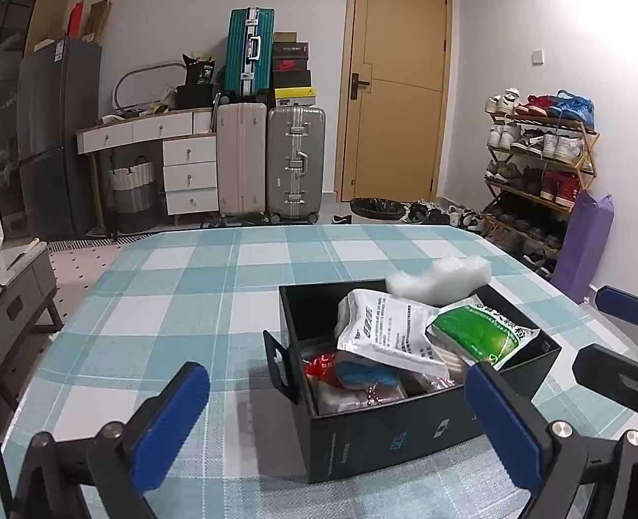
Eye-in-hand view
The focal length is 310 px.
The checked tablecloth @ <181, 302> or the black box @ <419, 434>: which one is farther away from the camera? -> checked tablecloth
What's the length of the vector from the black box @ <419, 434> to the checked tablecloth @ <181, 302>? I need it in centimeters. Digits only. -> 28
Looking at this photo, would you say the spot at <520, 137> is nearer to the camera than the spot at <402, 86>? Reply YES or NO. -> YES
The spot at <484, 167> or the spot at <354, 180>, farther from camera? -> spot at <354, 180>
